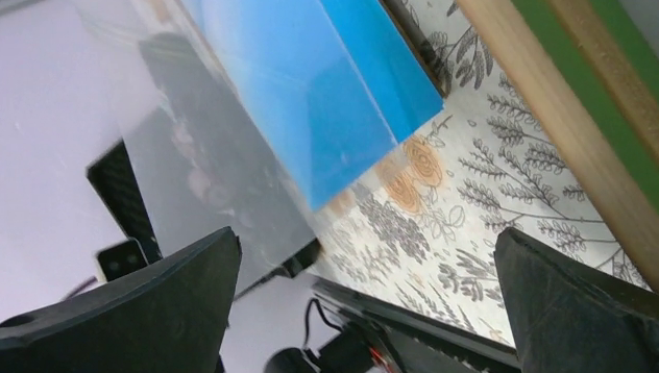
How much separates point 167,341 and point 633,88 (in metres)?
0.115

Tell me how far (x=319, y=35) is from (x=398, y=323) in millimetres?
308

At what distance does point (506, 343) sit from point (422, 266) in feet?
0.226

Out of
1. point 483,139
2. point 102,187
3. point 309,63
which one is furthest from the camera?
point 102,187

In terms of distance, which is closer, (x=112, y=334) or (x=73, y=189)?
(x=112, y=334)

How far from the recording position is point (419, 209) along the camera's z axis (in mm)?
244

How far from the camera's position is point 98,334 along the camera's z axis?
3.02 inches

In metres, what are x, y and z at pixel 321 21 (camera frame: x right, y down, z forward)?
(-0.003, -0.077, 0.210)

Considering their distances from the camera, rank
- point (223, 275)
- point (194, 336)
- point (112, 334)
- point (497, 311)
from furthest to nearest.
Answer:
point (497, 311)
point (223, 275)
point (194, 336)
point (112, 334)

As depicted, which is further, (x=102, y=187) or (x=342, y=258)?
(x=102, y=187)

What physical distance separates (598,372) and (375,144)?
164 millimetres

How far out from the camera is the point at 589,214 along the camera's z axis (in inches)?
5.29

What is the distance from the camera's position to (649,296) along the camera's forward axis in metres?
0.082

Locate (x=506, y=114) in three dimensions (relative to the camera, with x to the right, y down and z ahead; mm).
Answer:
(58, -24, 142)

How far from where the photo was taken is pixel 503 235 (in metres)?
0.137

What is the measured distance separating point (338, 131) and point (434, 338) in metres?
0.199

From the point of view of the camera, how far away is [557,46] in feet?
0.304

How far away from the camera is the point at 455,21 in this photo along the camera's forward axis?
13.9 centimetres

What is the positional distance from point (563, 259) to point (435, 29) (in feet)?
0.284

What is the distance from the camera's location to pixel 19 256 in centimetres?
79.6

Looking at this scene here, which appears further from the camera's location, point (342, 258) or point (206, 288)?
point (342, 258)

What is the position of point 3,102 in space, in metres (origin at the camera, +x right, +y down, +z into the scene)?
(-0.558, -0.145, 0.819)

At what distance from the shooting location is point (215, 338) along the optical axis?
0.420 ft
